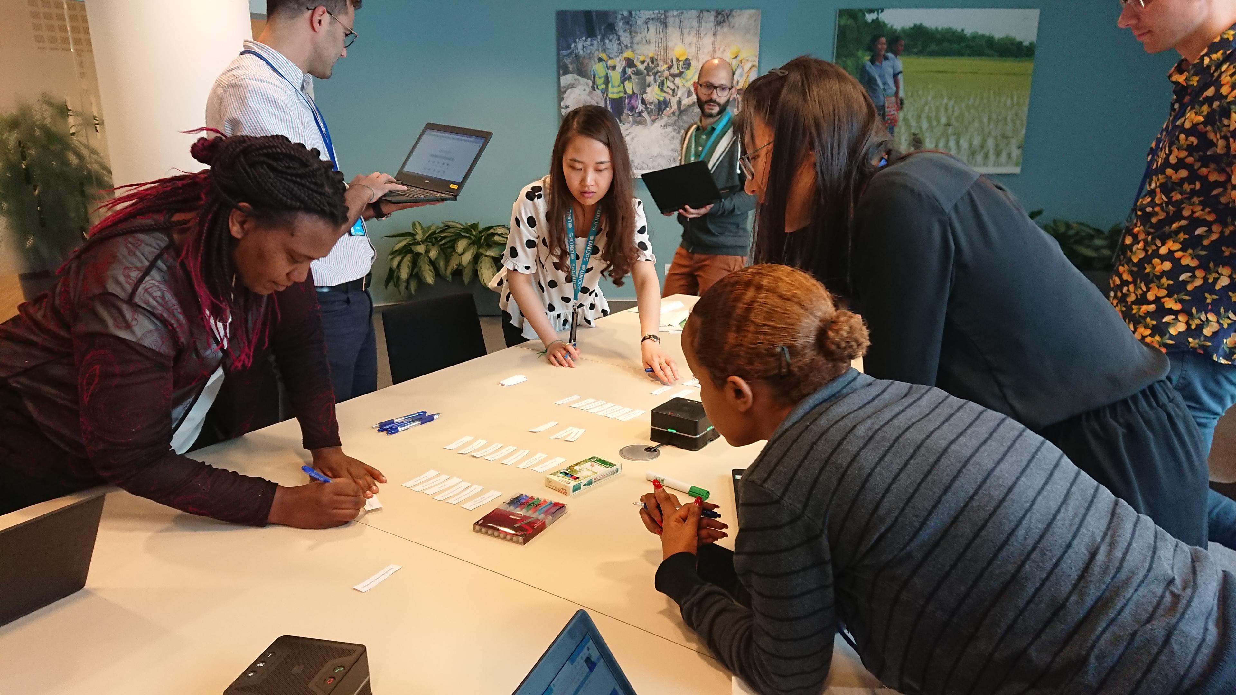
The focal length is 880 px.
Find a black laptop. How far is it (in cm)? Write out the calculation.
Pixel: (439, 163)
Edges: (392, 202), (483, 130)
Apparent size = sqrt((483 - 392)^2 + (202 - 130)^2) = 116 px
Real size ≈ 28.9 cm
Distance from the camera = focal length * real size / apparent size = 880 * 28.9 / 116 = 219.2 cm
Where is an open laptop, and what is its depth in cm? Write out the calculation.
Pixel: (576, 664)
Edges: (516, 689), (613, 658)
Apparent size = sqrt((613 - 516)^2 + (689 - 658)^2) = 102 px
Real size ≈ 12.1 cm
Distance from the camera = focal length * real size / apparent size = 880 * 12.1 / 102 = 104.4 cm
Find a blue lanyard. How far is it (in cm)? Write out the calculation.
Pixel: (308, 103)
Edges: (251, 48), (338, 170)
Apparent size = sqrt((338 - 251)^2 + (170 - 48)^2) = 150 px
Real size ≈ 36.4 cm
Distance from the camera = focal length * real size / apparent size = 880 * 36.4 / 150 = 213.5 cm
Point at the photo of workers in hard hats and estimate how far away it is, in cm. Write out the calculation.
Pixel: (653, 69)
Edges: (559, 84), (757, 55)
Apparent size = sqrt((757 - 559)^2 + (84 - 55)^2) = 200 px
Real size ≈ 110.9 cm
Distance from the camera = focal length * real size / apparent size = 880 * 110.9 / 200 = 488.0 cm
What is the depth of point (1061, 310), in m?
1.314
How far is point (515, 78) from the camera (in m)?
4.969
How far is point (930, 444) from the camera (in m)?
1.091
